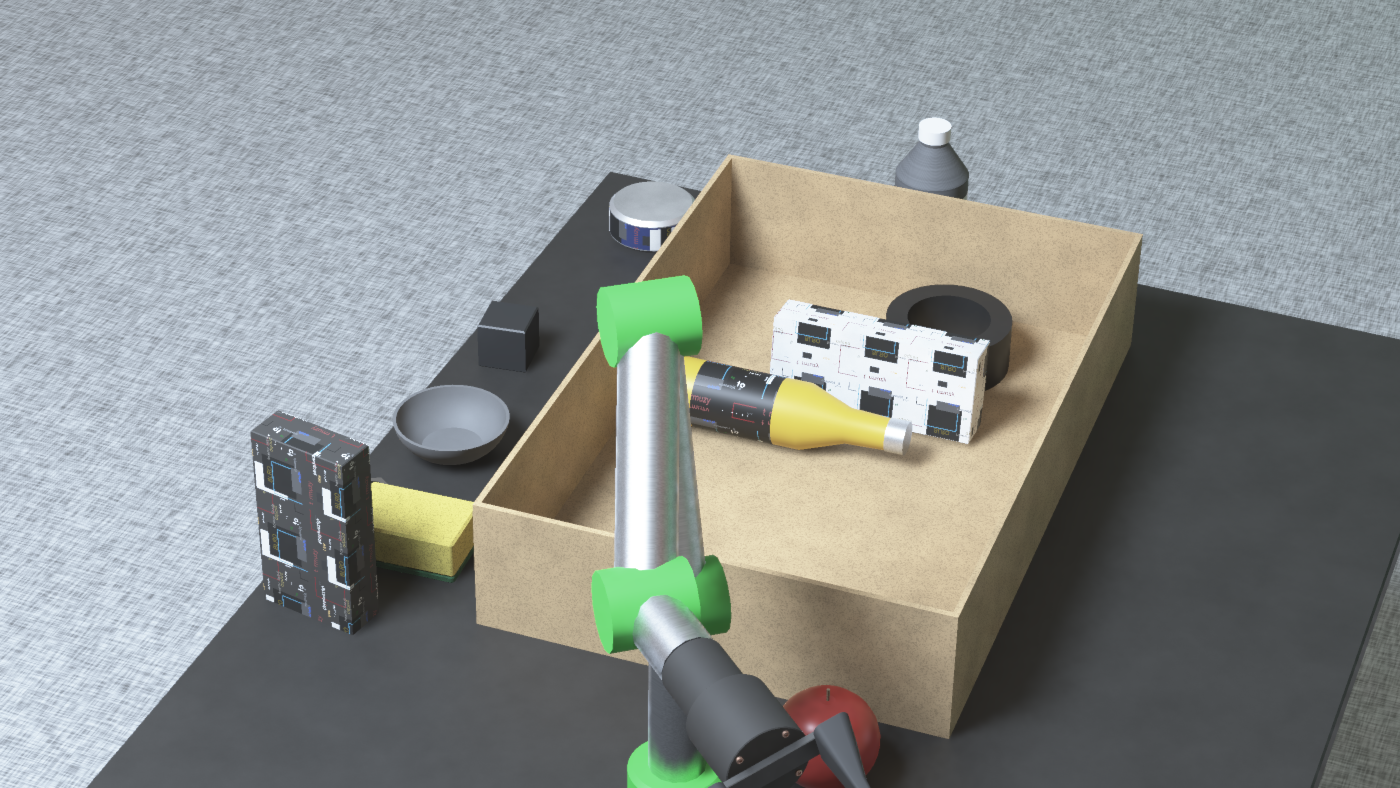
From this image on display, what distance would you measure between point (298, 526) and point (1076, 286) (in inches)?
31.38

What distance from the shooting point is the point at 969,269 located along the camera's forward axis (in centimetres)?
285.7

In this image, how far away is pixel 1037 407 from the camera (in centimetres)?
275.2

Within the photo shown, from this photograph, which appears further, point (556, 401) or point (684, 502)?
point (556, 401)

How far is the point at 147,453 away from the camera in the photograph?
12.234ft

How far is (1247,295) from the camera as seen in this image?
4.058 metres

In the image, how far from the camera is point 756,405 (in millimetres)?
2665

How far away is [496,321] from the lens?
9.127 feet

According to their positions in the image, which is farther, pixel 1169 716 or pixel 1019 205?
pixel 1019 205

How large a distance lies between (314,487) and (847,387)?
536 mm

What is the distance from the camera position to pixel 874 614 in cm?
233.7

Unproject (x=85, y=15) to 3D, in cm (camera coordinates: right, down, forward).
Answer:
(-94.1, -58.0, 468.4)

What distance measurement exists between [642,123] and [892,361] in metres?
1.794

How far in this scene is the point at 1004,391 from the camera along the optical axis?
2.773 meters

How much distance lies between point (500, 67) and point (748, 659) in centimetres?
228.9

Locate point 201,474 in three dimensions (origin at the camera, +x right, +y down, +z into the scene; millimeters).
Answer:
(-602, 97, 3694)

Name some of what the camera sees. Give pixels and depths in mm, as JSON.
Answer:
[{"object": "sponge", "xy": [421, 532], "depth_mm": 2524}, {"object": "can", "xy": [647, 214], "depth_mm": 2961}]

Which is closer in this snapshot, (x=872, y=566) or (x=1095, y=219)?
(x=872, y=566)
